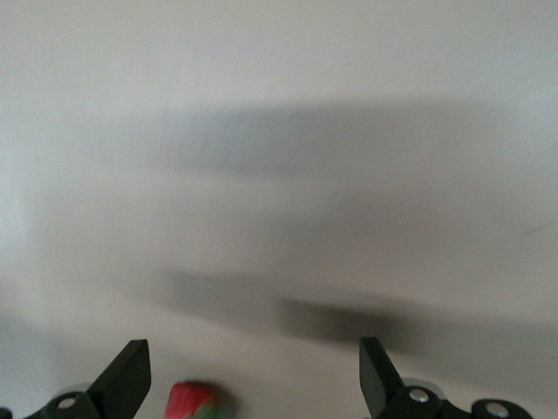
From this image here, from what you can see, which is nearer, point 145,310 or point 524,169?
point 524,169

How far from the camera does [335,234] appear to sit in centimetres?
17.4

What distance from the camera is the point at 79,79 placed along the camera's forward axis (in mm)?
224

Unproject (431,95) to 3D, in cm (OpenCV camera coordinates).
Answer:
(6.2, -4.7, 14.5)

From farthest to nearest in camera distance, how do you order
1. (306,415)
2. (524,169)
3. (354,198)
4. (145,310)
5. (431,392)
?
(145,310)
(306,415)
(354,198)
(524,169)
(431,392)

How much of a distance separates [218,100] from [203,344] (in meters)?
0.149

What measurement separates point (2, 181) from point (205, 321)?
0.206 m

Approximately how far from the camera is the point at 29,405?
0.332 m

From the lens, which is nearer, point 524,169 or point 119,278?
point 524,169

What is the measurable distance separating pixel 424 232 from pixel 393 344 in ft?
0.192

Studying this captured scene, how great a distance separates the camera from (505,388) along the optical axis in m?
0.155

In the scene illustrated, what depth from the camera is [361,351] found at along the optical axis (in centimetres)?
14.1

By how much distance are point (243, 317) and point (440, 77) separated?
0.158m

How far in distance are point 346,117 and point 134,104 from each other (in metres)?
0.127

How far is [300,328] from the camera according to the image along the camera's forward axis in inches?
7.60

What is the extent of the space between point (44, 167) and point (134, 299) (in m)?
0.117

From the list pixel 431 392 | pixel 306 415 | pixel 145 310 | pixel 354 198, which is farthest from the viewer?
pixel 145 310

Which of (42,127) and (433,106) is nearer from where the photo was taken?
(433,106)

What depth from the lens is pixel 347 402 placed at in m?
0.190

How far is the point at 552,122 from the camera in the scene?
13.0 cm

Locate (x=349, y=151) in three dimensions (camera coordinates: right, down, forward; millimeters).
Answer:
(32, -26, 163)

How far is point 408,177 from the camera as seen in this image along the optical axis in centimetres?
15.5

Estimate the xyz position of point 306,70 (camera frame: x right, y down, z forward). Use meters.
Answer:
(0.013, -0.064, 0.165)
